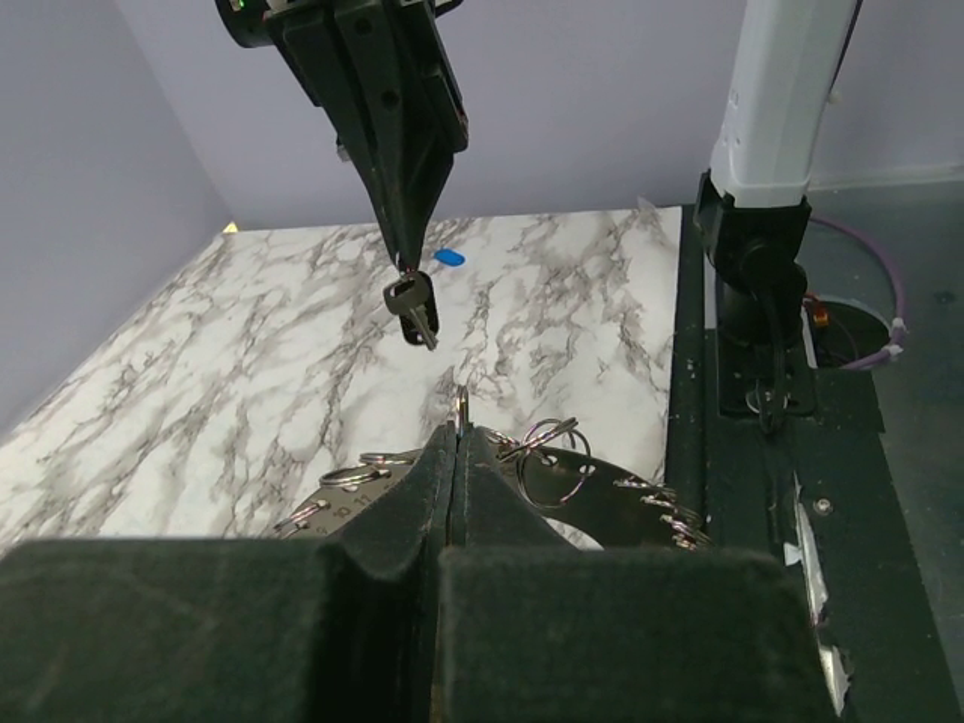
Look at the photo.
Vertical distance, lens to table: 37 cm
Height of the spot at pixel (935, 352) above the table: 0 cm
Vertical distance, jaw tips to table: 26 cm
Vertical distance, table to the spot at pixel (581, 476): 25 cm
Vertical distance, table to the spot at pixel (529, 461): 25 cm
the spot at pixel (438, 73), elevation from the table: 29 cm
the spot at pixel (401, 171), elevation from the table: 26 cm
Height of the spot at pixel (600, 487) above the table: 24 cm
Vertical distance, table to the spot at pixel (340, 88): 30 cm
